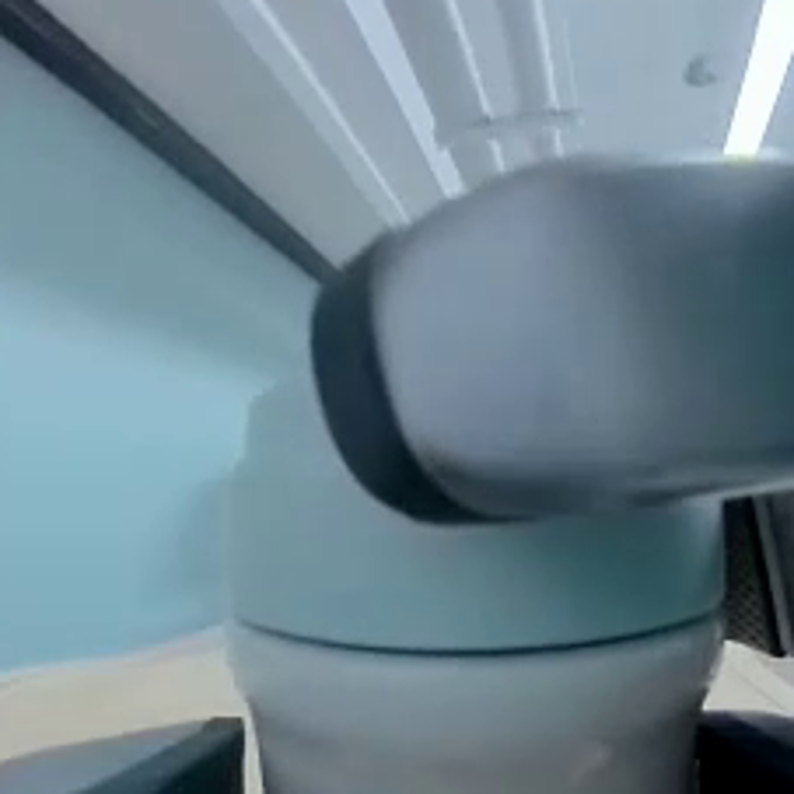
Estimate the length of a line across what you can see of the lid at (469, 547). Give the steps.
True span ~ 6.7 cm
Endpoints: (232, 495), (720, 604)
Span in pixels = sqrt((720 - 232)**2 + (604 - 495)**2) = 500 px
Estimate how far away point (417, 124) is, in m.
1.434
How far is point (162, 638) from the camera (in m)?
1.069
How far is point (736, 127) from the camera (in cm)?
232.5
